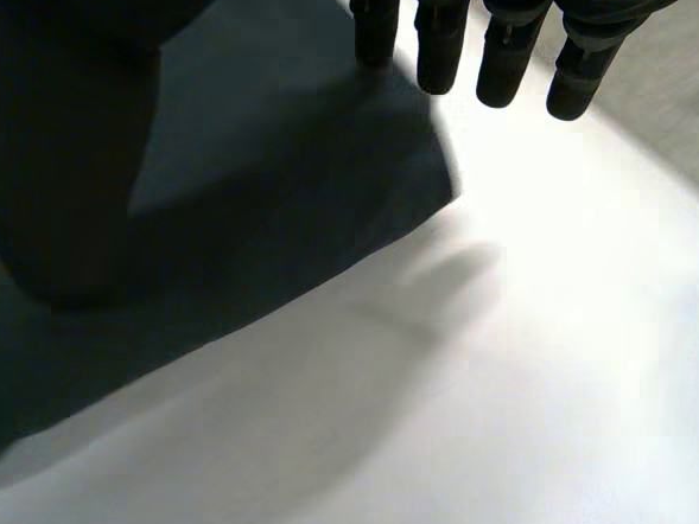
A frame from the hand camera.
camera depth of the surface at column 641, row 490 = 18 cm
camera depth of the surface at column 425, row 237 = 23 cm
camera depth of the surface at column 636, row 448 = 19 cm
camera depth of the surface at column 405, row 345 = 18 cm
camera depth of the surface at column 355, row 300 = 18 cm
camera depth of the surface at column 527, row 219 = 29 cm
